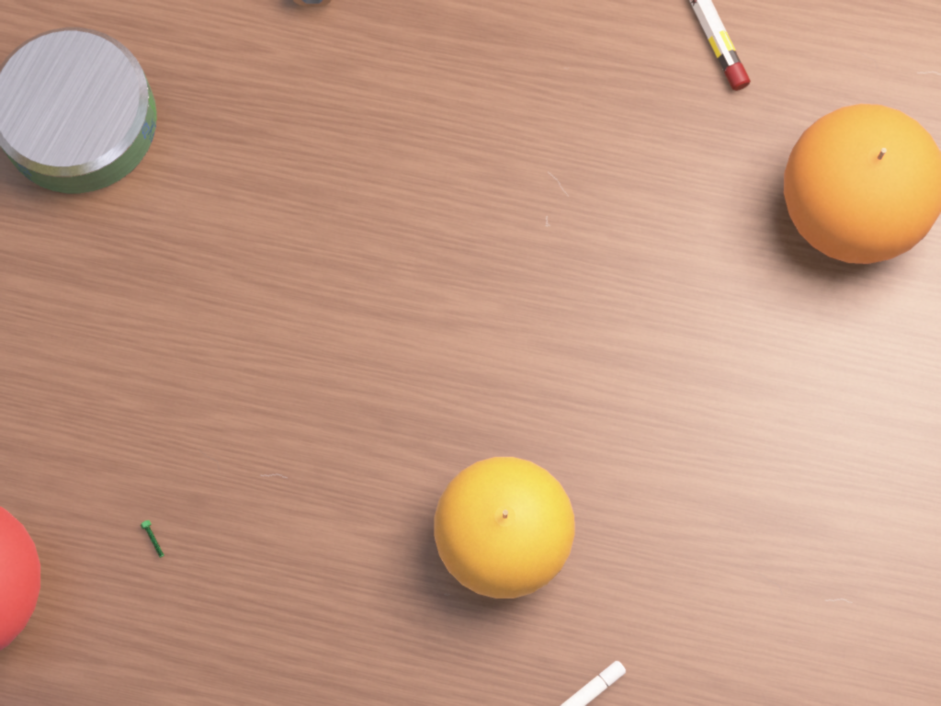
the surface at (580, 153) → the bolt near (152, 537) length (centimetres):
31
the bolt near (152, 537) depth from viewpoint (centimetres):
94
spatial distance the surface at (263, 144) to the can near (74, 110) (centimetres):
10
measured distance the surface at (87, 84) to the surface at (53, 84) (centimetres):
2
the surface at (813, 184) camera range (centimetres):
92
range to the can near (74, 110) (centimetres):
96
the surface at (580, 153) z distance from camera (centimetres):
99
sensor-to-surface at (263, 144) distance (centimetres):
100
